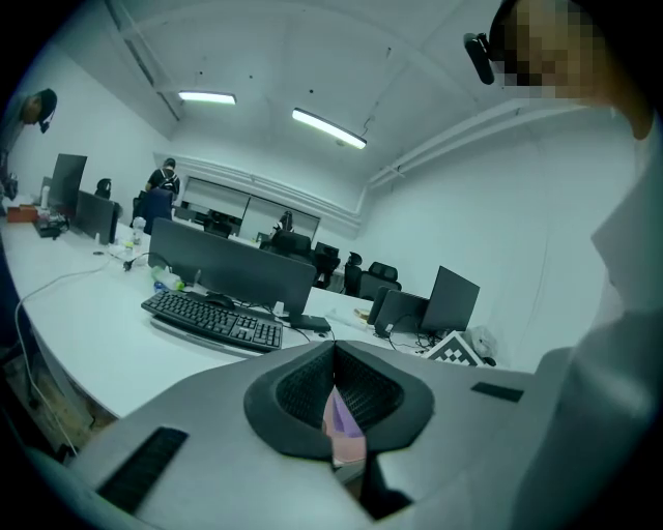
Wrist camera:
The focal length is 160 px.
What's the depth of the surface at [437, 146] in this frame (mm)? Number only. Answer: 1598
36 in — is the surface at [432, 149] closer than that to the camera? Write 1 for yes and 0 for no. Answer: 0
